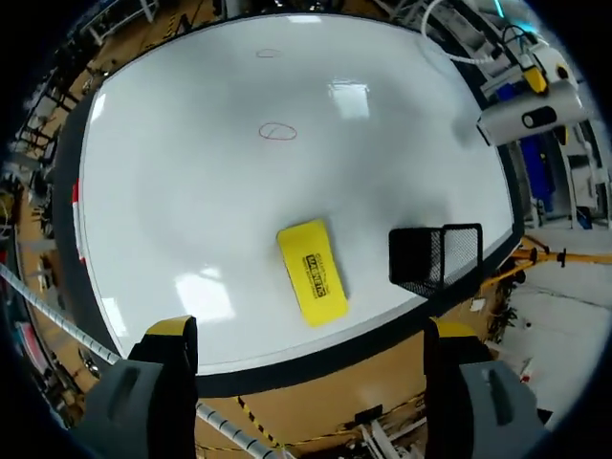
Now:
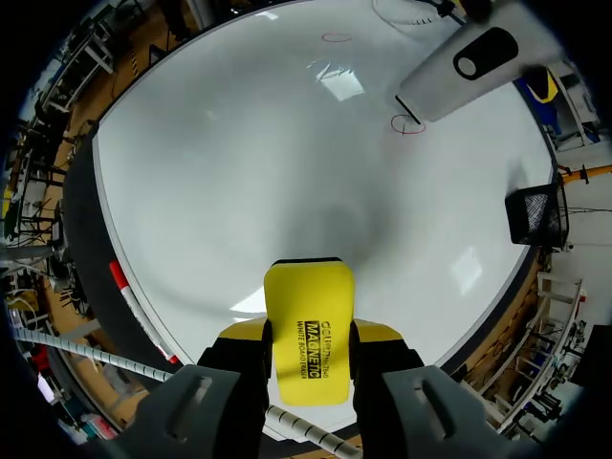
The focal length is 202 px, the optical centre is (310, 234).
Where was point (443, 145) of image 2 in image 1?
[309, 155]
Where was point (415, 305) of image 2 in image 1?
[225, 284]
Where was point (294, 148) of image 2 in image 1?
[181, 138]
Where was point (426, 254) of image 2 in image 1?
[245, 243]
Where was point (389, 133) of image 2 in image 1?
[253, 136]
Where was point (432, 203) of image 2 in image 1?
[266, 201]
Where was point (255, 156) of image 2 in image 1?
[161, 138]
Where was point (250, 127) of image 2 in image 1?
[168, 118]
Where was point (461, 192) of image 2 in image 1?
[311, 202]
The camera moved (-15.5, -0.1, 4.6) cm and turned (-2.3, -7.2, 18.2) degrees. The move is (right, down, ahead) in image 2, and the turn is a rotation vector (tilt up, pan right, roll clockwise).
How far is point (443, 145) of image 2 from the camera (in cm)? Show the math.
Match in image 1: (309, 155)
Lens distortion: too large to triangulate
Depth ~ 17.7 cm
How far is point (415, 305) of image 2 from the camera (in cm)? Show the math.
Match in image 1: (225, 284)
Lens distortion: too large to triangulate
Depth ~ 17.6 cm
